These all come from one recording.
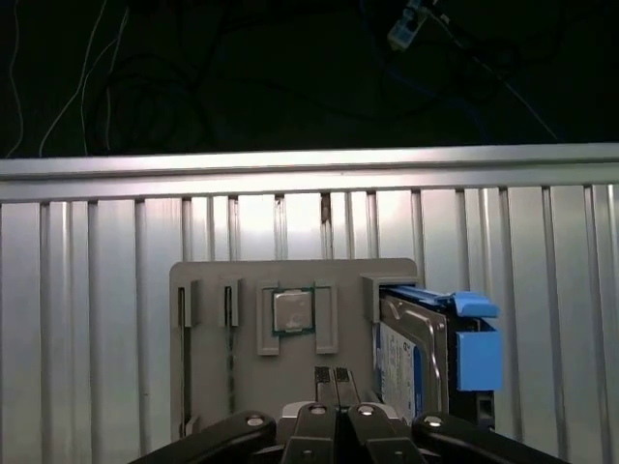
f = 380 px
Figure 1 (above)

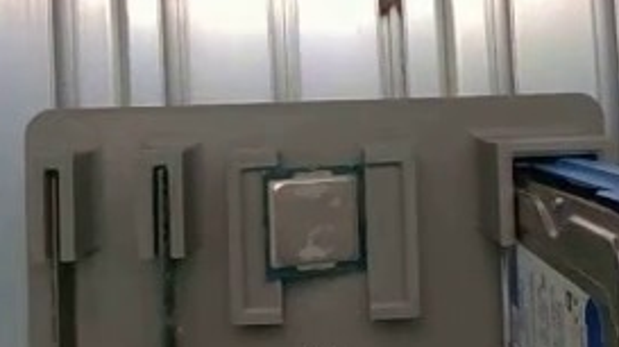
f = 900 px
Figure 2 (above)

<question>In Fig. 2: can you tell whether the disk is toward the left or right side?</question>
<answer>right</answer>
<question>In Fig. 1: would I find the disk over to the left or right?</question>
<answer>right</answer>
